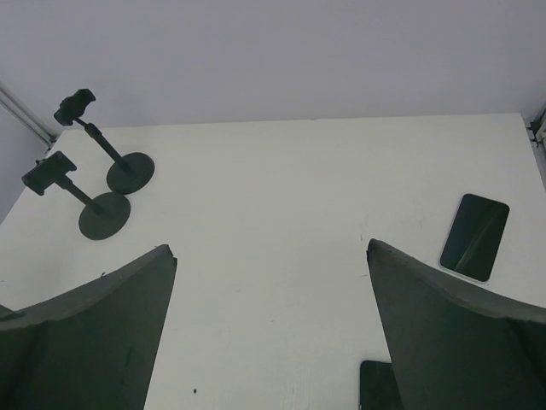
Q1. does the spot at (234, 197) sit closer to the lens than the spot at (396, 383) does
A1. Nope

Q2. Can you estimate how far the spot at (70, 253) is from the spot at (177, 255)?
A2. approx 0.242 metres

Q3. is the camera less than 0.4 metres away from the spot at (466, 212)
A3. Nope

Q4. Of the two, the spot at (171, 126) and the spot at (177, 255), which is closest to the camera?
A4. It looks like the spot at (177, 255) is nearer.

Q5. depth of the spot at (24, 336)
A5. About 0.060 metres.

